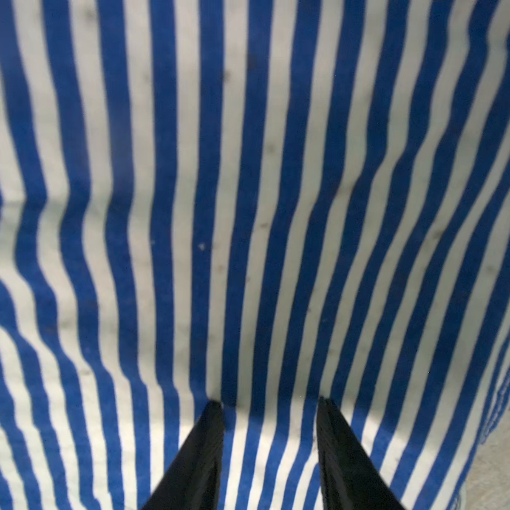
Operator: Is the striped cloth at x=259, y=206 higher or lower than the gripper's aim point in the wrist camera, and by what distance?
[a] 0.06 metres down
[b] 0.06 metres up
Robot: [b]
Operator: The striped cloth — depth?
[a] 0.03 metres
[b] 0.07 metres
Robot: [b]
